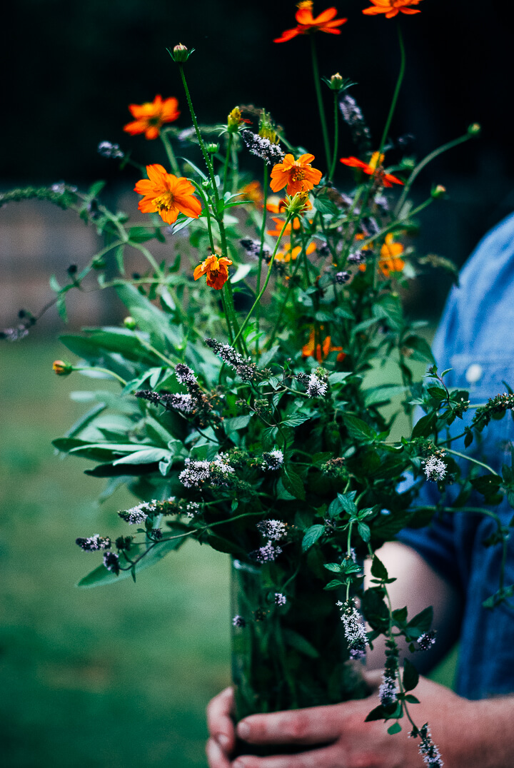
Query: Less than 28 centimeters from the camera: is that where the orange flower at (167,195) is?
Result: no
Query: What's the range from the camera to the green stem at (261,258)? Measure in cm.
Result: 69.9 centimeters
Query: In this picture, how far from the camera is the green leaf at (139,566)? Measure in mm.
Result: 763 millimeters
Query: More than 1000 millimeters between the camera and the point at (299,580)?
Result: no
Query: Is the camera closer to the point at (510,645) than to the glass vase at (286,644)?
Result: no
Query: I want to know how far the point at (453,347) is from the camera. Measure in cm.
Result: 109.2 centimeters
